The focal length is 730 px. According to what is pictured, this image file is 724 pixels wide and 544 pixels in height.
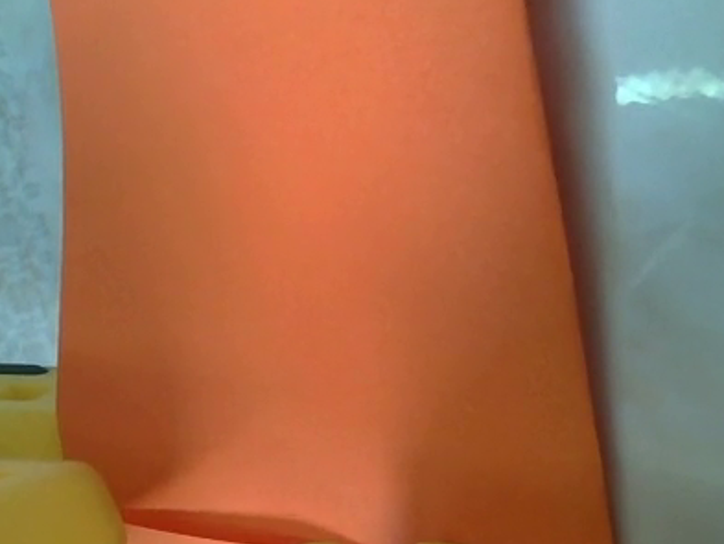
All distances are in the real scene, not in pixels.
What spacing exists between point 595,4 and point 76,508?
93mm

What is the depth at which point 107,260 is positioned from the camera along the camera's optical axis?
4.70 inches

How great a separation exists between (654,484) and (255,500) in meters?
0.06

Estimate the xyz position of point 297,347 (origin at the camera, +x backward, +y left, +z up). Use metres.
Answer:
(-0.094, 0.008, -0.010)

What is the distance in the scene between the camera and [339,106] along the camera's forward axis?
0.261ft

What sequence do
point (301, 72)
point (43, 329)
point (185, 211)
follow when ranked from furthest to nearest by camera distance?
point (43, 329) > point (185, 211) > point (301, 72)

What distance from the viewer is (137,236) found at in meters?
0.11

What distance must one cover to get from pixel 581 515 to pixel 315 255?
4.2 centimetres

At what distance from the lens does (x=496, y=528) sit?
7.8 cm

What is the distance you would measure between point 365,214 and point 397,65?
16mm

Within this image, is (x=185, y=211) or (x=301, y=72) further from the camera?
(x=185, y=211)

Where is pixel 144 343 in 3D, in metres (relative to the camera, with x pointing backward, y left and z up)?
(-0.117, 0.035, -0.012)

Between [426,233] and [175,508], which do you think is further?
[175,508]

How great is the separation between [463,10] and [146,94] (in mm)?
55

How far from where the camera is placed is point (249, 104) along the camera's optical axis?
90 mm

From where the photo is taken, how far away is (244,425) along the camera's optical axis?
0.11 m

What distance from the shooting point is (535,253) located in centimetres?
6.7

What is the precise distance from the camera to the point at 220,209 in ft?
0.32

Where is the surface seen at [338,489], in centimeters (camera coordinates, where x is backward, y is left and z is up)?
(-9.5, 0.3, -2.9)

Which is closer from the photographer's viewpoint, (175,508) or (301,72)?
(301,72)

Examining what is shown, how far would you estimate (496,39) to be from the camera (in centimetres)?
6.5

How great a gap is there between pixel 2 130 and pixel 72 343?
151 mm

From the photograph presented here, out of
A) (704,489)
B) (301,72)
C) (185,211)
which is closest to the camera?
(704,489)
